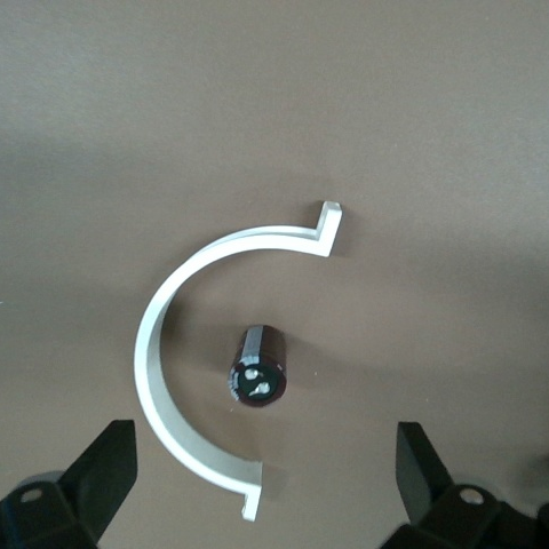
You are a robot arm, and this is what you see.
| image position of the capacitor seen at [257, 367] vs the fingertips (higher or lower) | Higher |
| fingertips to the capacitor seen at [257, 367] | Left: 0 inches, up: 1 inch, forward: 2 inches |
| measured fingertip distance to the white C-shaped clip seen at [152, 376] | 4 inches |
